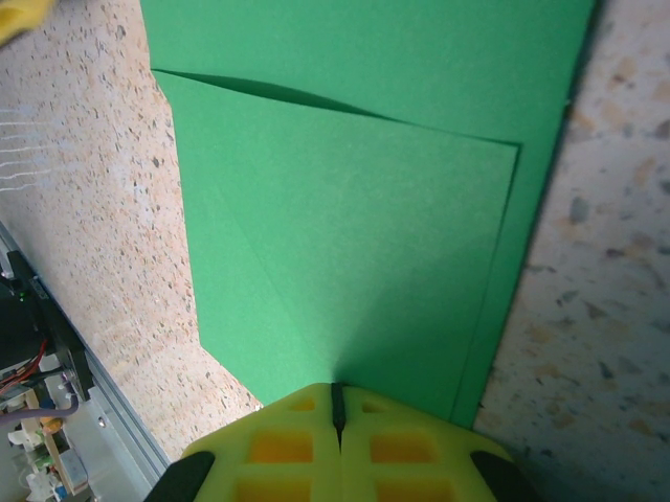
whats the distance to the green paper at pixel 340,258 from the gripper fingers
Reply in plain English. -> roughly 0.04 metres
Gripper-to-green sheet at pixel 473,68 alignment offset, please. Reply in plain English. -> Correction is 0.02 metres to the right and 0.07 metres up.
